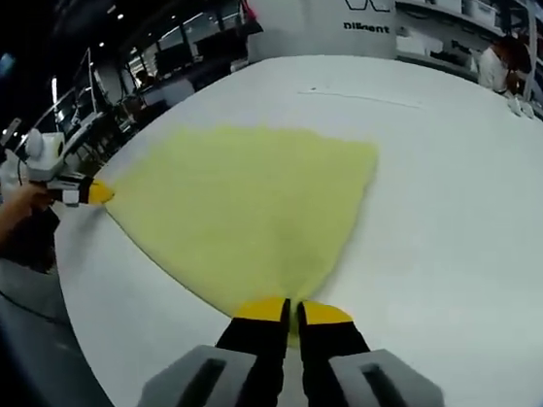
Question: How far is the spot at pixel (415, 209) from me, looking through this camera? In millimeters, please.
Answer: The depth is 148 millimeters.

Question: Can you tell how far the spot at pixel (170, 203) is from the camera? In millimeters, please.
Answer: The depth is 218 millimeters.

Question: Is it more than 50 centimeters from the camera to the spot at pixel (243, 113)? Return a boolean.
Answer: false

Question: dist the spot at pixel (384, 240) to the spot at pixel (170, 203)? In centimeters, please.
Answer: Just about 22.1 centimeters.

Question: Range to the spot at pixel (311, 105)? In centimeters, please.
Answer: Estimated at 32.7 centimeters.

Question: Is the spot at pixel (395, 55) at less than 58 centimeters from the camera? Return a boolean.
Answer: false

